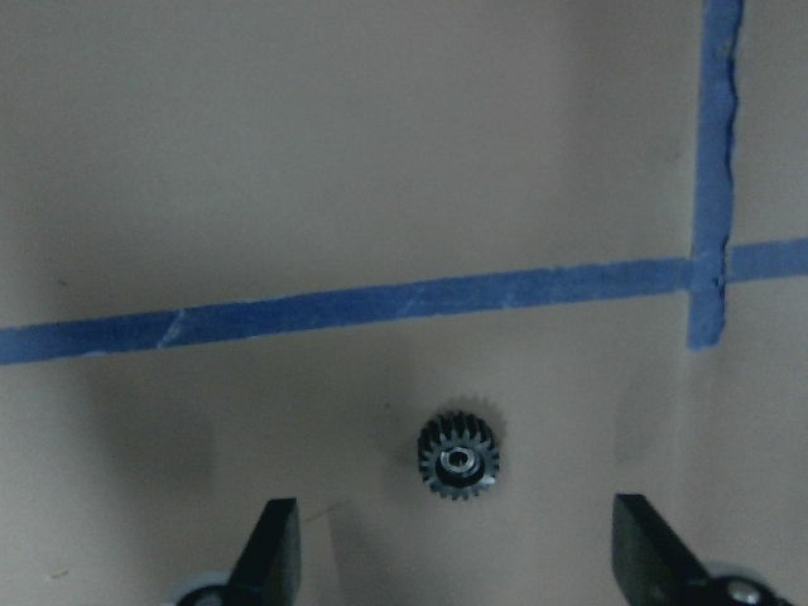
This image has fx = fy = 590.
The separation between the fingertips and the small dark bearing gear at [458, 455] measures 1.6 cm.
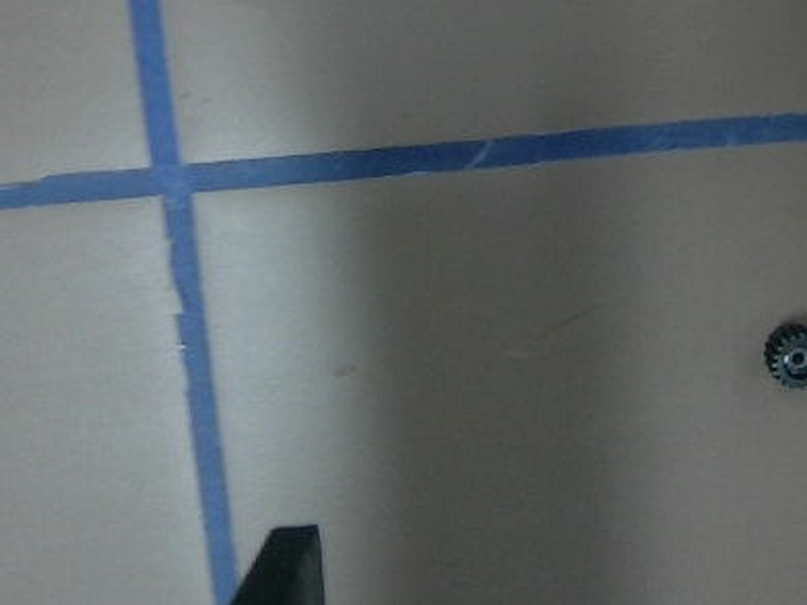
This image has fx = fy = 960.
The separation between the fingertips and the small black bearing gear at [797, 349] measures 20.2 cm.
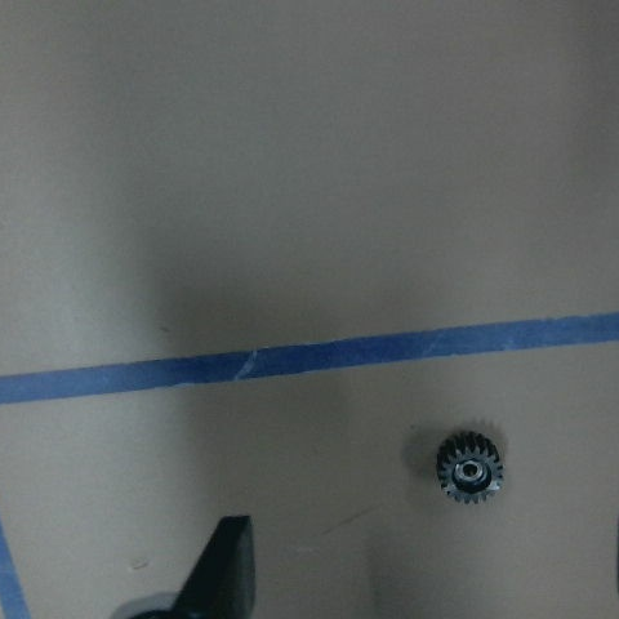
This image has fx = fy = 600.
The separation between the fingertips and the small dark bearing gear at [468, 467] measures 4.9 cm.
